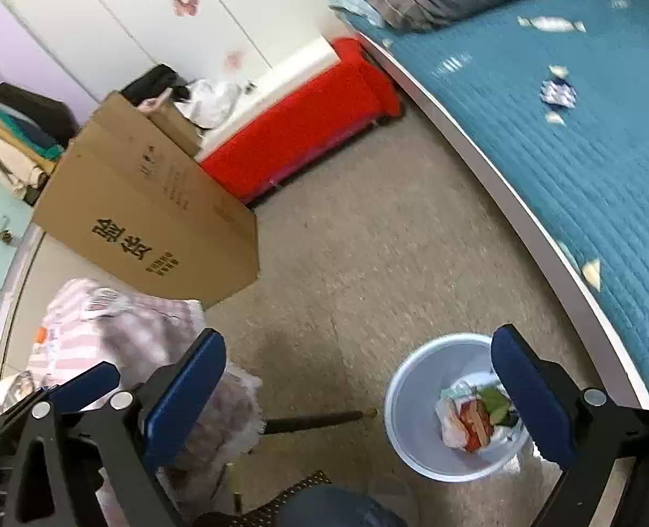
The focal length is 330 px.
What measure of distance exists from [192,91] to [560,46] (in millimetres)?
1265

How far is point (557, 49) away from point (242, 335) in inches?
49.07

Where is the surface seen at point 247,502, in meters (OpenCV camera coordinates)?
(-0.265, 0.761, 0.835)

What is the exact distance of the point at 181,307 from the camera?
0.40m

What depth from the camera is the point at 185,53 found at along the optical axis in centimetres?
113.1

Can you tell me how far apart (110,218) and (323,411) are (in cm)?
86.6

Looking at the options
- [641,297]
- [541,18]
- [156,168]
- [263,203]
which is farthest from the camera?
[263,203]

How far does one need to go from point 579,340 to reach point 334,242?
0.80 m

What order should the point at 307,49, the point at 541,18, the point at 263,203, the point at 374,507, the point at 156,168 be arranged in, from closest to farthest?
the point at 374,507 < the point at 541,18 < the point at 156,168 < the point at 307,49 < the point at 263,203

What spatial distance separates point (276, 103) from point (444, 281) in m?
0.84

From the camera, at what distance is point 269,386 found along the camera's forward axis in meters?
0.99

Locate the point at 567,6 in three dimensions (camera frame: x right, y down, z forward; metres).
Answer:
(0.585, -0.628, 0.461)

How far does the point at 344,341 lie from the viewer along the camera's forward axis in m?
0.92

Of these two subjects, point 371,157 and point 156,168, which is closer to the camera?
point 156,168

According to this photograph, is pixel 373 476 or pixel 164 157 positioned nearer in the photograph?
pixel 373 476

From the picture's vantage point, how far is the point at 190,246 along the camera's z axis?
42.07 inches

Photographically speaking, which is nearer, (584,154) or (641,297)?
(641,297)

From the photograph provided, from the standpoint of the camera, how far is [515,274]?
726 mm

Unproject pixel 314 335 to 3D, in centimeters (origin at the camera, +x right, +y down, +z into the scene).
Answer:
(-3.2, 21.5, 98.5)

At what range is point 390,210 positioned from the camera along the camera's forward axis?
1042mm

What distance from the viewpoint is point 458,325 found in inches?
29.88

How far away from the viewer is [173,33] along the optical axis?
1042 mm

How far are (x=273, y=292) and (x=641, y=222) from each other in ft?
3.51
